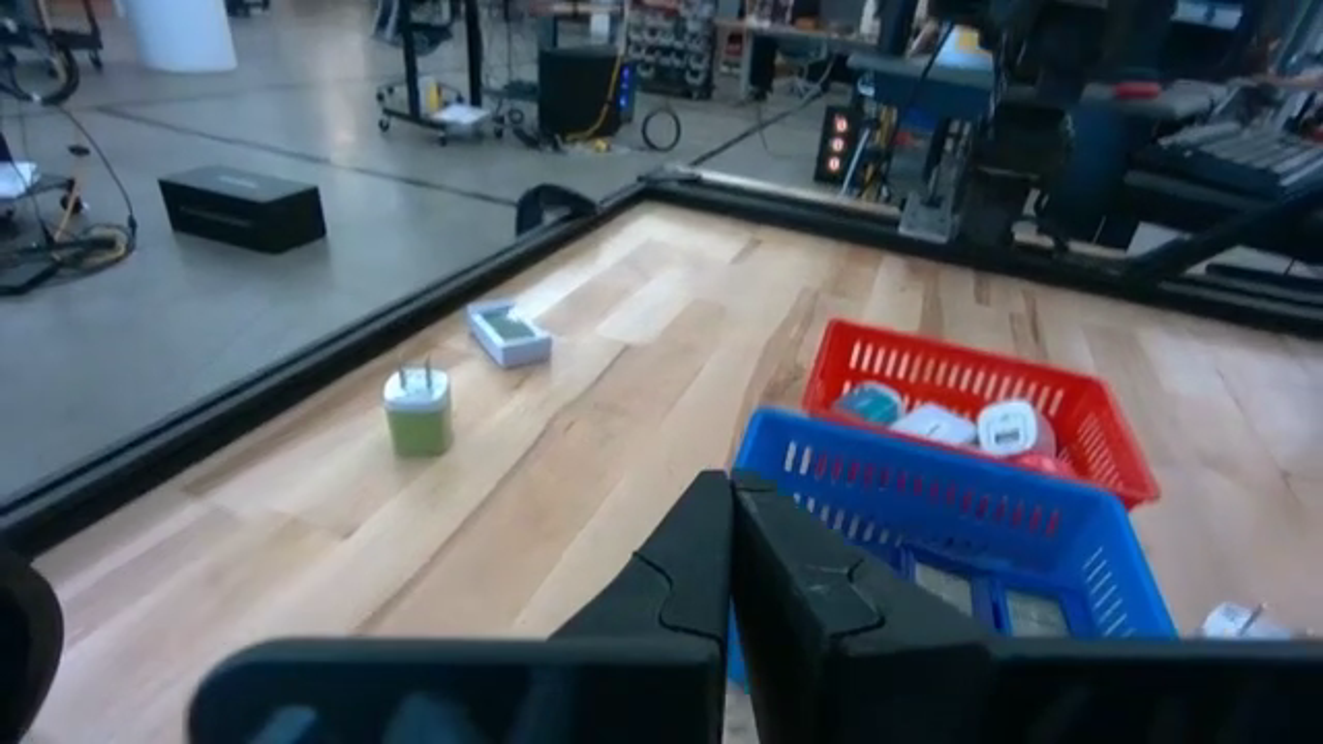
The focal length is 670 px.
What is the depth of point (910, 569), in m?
0.272
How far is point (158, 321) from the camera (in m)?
2.030
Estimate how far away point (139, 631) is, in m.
0.242
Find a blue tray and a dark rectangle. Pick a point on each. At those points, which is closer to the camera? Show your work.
Blue tray: pixel (943, 509), depth ~ 29.2 cm
Dark rectangle: pixel (251, 209), depth ~ 249.2 cm
Compare the depths: 29.2 < 249.2
Closer to the camera: blue tray
